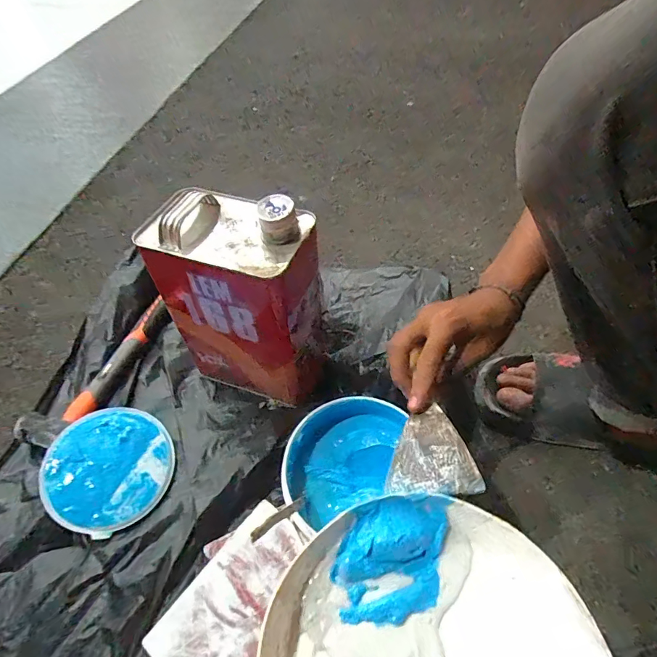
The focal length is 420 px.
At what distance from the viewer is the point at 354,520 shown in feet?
1.03

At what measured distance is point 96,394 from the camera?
21.94 inches

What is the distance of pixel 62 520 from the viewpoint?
46.7 cm

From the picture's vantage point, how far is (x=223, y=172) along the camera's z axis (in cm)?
90.3

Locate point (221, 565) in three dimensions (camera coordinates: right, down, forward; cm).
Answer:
(-11.5, 25.4, 45.0)

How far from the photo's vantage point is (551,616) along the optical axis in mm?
268

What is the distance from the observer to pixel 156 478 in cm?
49.9

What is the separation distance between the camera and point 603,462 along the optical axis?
20.42 inches

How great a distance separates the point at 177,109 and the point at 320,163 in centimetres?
42.3

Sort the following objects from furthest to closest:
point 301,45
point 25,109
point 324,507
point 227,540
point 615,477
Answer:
point 301,45 → point 25,109 → point 615,477 → point 227,540 → point 324,507

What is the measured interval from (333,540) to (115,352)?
430mm

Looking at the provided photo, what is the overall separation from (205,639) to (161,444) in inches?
8.35

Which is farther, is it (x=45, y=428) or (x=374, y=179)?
(x=374, y=179)

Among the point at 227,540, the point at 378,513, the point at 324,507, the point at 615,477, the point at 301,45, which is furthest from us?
the point at 301,45

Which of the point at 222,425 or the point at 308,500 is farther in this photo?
the point at 222,425

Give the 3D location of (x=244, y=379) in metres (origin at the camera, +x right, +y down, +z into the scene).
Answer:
(-0.113, 0.068, 0.559)

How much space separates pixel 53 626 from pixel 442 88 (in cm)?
131.6

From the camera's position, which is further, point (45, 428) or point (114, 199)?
point (114, 199)

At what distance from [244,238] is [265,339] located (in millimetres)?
111

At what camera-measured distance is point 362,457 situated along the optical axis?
427mm

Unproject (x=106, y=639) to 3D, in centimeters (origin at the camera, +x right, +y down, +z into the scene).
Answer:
(-22.0, 30.9, 41.7)

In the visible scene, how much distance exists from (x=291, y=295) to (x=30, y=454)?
401 mm

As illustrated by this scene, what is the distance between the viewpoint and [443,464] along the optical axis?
33.0 cm
